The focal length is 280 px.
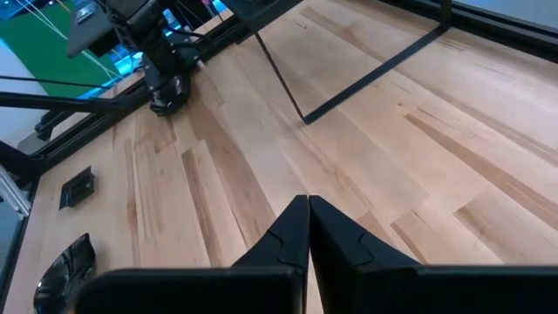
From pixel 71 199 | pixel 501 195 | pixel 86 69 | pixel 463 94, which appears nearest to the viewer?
pixel 501 195

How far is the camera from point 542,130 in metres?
0.248

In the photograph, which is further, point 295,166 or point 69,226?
point 69,226

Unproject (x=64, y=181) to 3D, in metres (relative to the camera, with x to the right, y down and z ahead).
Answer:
(-0.420, 0.046, 0.535)

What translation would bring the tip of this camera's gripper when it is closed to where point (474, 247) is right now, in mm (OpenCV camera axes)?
(138, 52, 110)

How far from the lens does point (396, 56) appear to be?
0.375m

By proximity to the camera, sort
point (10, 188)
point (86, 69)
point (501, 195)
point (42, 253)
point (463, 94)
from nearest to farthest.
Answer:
point (501, 195) < point (463, 94) < point (42, 253) < point (10, 188) < point (86, 69)

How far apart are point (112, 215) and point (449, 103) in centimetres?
47.1

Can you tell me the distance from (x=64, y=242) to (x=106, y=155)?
167mm

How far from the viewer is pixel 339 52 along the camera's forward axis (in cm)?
42.8

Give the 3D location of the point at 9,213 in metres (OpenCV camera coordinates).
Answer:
(-0.518, 0.105, 0.529)

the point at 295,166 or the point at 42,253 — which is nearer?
the point at 295,166

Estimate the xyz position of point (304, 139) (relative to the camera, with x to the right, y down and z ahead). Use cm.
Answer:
(2.6, -2.2, 35.4)

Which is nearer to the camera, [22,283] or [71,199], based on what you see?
[22,283]

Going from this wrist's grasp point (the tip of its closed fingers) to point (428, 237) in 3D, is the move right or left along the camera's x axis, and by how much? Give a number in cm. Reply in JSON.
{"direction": "right", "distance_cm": 11.0}

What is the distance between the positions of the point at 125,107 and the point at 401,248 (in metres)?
0.576

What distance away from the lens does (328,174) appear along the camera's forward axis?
1.022 feet

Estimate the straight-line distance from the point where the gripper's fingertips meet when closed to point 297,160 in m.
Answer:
0.231

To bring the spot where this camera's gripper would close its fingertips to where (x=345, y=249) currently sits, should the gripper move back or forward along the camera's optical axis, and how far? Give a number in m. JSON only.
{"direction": "back", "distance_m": 0.045}

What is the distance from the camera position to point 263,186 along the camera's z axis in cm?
33.8

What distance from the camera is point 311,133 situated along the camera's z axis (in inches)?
14.04

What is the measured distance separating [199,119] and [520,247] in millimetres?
434

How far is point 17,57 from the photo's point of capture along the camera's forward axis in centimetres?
259.0

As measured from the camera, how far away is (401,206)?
0.260 metres

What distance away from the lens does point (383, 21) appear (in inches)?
16.90

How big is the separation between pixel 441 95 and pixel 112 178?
507 mm
